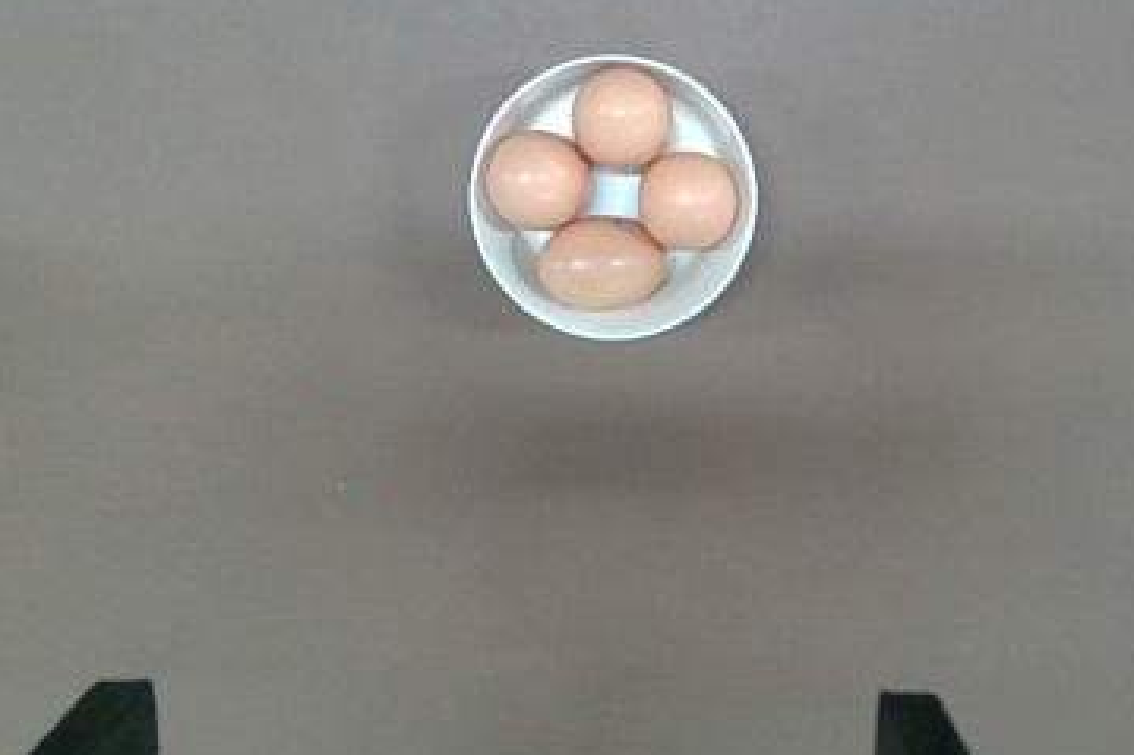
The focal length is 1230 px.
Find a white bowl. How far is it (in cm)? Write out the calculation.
Position in the image: (702, 124)
Endpoints: (512, 97), (713, 298)
Size in the image = sqrt((713 - 512)**2 + (298 - 97)**2) = 284 px
Actual size ~ 12.1 cm
Distance = focal length * actual size / size in the image = 1230 * 12.1 / 284 = 52.4 cm
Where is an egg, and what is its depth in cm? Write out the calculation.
Position in the image: (623, 105)
Endpoints: (573, 118), (671, 118)
Size in the image = 671 - 573 = 98 px
Actual size ~ 4.0 cm
Distance = focal length * actual size / size in the image = 1230 * 4.0 / 98 = 50.2 cm
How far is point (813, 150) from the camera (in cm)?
54.7
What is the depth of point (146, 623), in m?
0.607
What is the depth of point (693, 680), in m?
0.602
